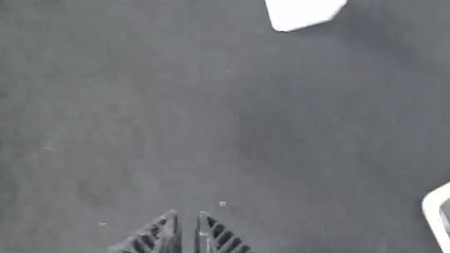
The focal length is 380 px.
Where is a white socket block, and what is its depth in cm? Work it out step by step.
Position in the image: (304, 0)
Edge pixels: (266, 5), (344, 5)
Size in the image = 344 - 266 = 78 px
Physical size ≈ 3.9 cm
Depth = focal length · physical size / size in the image = 380 · 3.9 / 78 = 19.0 cm
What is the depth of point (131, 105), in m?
0.190
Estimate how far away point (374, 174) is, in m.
0.190
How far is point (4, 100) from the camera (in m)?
0.189
